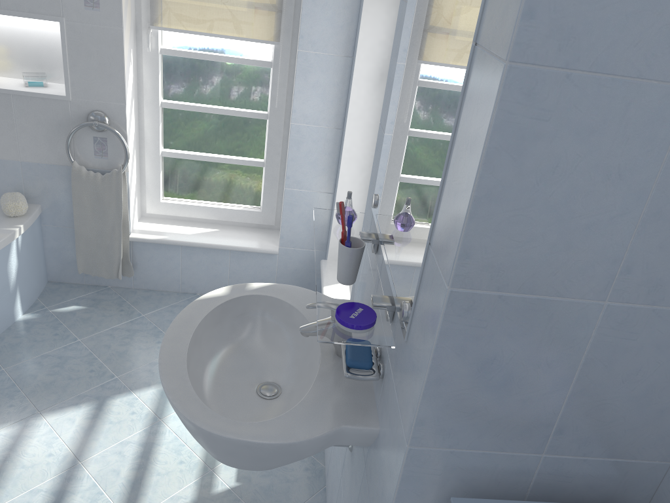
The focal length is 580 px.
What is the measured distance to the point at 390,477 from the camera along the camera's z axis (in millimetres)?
1134

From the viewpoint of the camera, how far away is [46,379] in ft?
8.05

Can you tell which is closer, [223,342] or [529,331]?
[529,331]

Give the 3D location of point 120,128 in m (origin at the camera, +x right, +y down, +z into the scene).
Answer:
(-1.01, -0.58, 2.72)

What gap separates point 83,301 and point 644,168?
9.17 feet

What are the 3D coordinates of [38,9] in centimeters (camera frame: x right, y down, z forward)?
(-126, -103, 247)

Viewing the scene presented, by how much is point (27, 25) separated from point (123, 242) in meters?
1.09

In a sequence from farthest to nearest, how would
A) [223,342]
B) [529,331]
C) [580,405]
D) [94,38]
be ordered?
[94,38] → [223,342] → [580,405] → [529,331]

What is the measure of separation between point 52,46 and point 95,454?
186 centimetres

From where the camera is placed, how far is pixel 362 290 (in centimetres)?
128

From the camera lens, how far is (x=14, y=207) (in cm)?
270

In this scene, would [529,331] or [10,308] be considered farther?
[10,308]

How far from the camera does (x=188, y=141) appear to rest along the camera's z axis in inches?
117

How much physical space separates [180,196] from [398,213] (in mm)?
2090

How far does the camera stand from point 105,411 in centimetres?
234

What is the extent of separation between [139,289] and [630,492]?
2601 mm

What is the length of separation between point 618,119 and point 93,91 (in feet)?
8.02

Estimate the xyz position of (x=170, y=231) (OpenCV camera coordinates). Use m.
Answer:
(-0.87, -0.11, 3.05)

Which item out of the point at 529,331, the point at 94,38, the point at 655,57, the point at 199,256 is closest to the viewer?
the point at 655,57

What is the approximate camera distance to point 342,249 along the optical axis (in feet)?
4.08

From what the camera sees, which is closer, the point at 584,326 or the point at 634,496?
the point at 584,326

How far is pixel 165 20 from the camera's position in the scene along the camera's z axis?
2.67 metres

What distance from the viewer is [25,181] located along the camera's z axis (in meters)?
2.83
